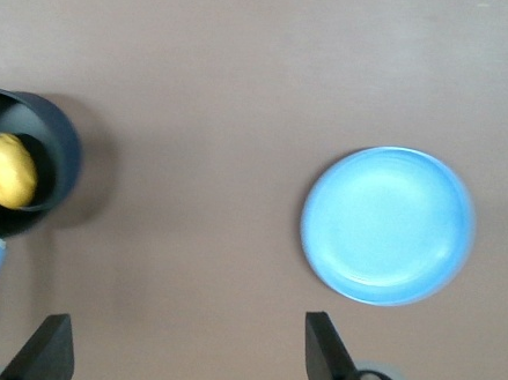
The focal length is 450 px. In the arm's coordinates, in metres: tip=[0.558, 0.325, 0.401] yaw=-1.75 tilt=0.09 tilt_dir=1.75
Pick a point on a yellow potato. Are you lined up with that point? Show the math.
Yellow potato: at (2, 162)
Where the gripper would land: (232, 162)
Offset right in the image ~ -0.267 m
Offset up in the image ~ 0.009 m
Image right, in the arm's axes = (cos(yaw), sin(yaw)) = (cos(-1.75), sin(-1.75)) = (-0.178, -0.984)
Image up, in the arm's axes = (-sin(yaw), cos(yaw)) = (0.984, -0.178)
Move = offset right * image right + offset up * image up = -0.267 * (-0.178, -0.984) + 0.009 * (0.984, -0.178) = (0.056, 0.261) m
Target = tip + move = (0.558, 0.325) + (0.056, 0.261) = (0.614, 0.586) m
Length of the move = sqrt(0.056**2 + 0.261**2) = 0.267 m
Lined up (within 0.02 m)? 0.267 >= 0.02, so no
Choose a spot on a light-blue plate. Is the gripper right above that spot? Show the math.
Light-blue plate: at (389, 216)
Where the gripper would land: (232, 162)
Offset right in the image ~ 0.193 m
Offset up in the image ~ -0.068 m
Image right, in the arm's axes = (cos(yaw), sin(yaw)) = (cos(-1.75), sin(-1.75)) = (-0.178, -0.984)
Image up, in the arm's axes = (-sin(yaw), cos(yaw)) = (0.984, -0.178)
Move = offset right * image right + offset up * image up = 0.193 * (-0.178, -0.984) + (-0.068) * (0.984, -0.178) = (-0.101, -0.178) m
Target = tip + move = (0.558, 0.325) + (-0.101, -0.178) = (0.457, 0.147) m
Length of the move = sqrt((-0.101)**2 + (-0.178)**2) = 0.205 m
Lined up (within 0.02 m)? 0.205 >= 0.02, so no
